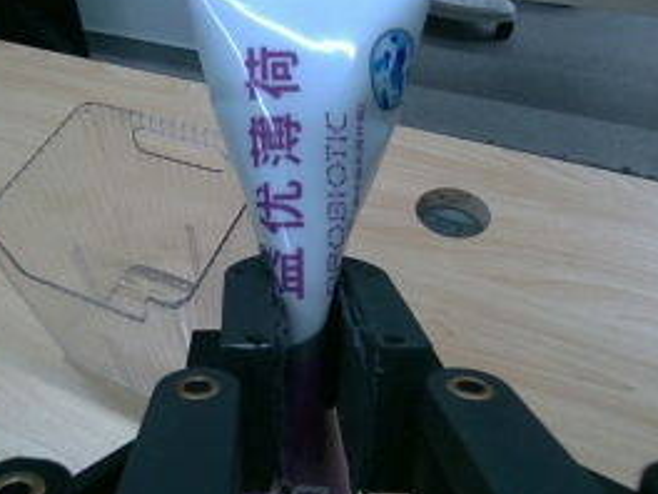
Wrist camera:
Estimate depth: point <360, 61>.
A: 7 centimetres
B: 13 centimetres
A
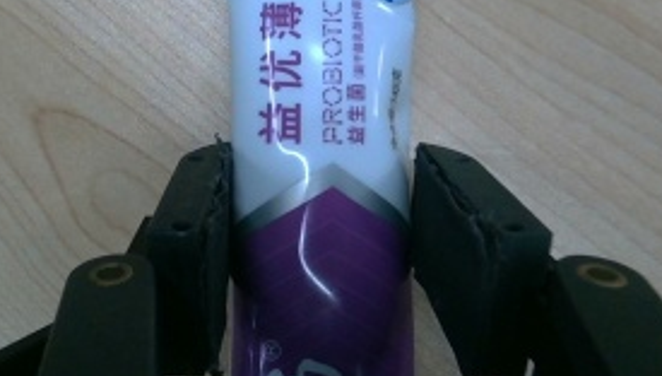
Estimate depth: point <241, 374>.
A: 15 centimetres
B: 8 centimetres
B
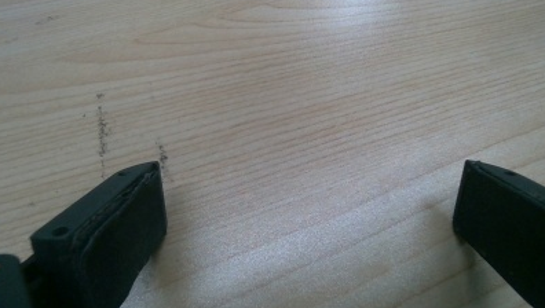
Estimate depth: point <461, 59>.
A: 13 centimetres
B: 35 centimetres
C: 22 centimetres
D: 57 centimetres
A
